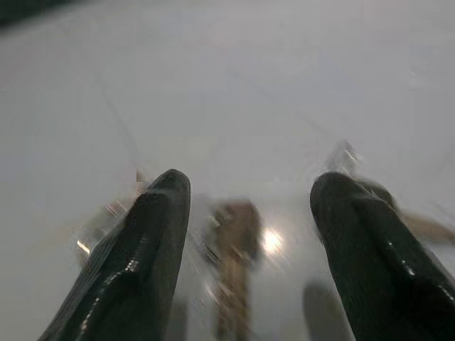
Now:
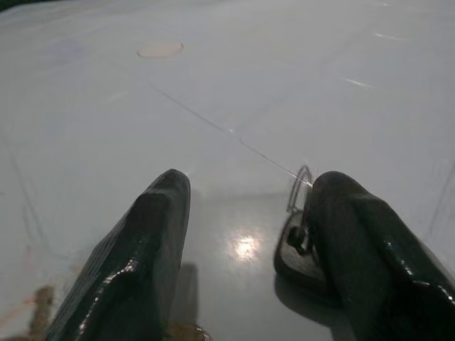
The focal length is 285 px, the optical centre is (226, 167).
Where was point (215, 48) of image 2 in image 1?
[268, 36]
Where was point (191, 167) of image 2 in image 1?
[244, 124]
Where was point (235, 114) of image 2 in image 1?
[282, 90]
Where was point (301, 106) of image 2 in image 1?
[337, 88]
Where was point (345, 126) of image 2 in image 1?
[373, 105]
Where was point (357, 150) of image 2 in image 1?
[378, 123]
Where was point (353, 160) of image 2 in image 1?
[374, 130]
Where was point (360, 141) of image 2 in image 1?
[383, 117]
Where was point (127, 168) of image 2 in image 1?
[195, 121]
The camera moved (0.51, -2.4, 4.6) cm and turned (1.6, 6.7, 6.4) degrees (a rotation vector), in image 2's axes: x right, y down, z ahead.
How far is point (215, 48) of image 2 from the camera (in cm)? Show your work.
Match in image 1: (268, 36)
Lens distortion: small
Corrected for the turn = (268, 36) rotated by (-1.6, -6.7, -6.4) degrees = (220, 44)
Shift in x = 220 − 215 = 5 px, too small to triangulate
Depth ≈ 29.3 cm
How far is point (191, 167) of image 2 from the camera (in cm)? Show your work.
Match in image 1: (244, 124)
Lens distortion: small
Corrected for the turn = (244, 124) rotated by (-1.6, -6.7, -6.4) degrees = (206, 132)
Shift in y = 132 − 167 = -35 px
Pixels from centre = 132 − 167 = -35 px
Depth = (focal length × move down − pixels from centre × move ahead) / shift = (285 × (-2.4) − (-35) × 4.6) / (-35) = (-684 − (-161)) / (-35) = -523 / (-35) = 14.9 cm
